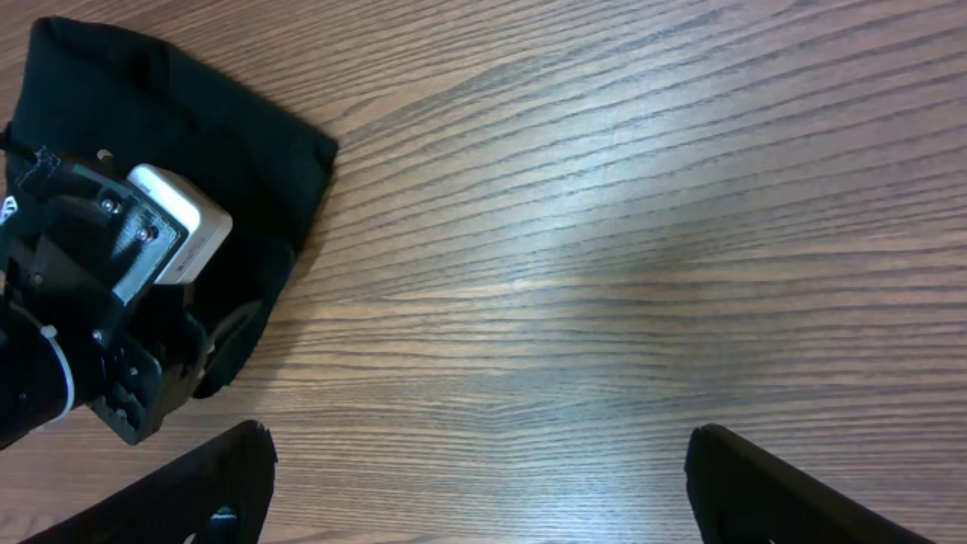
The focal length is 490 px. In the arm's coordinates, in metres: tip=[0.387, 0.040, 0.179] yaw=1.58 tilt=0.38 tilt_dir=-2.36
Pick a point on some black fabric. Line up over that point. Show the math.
Black fabric: at (118, 95)
Going straight down, the gripper lands at: (570, 281)
Gap right in the picture ≈ -0.296 m
Gap up in the picture ≈ 0.110 m
Picture right, in the arm's axes = (cos(yaw), sin(yaw)) = (cos(1.58), sin(1.58)) = (-0.009, 1.000)
Picture up, in the arm's axes = (-sin(yaw), cos(yaw)) = (-1.000, -0.009)
Move = gap right · picture right + gap up · picture up = -0.296 · (-0.009, 1.000) + 0.110 · (-1.000, -0.009) = (-0.107, -0.297) m
Target = tip + move = (0.387, 0.040) + (-0.107, -0.297) = (0.280, -0.257) m
Length of the move = √((-0.107)² + (-0.297)²) = 0.316 m
Lined up to begin with (within 0.02 m)? 0.316 ≥ 0.02, so no
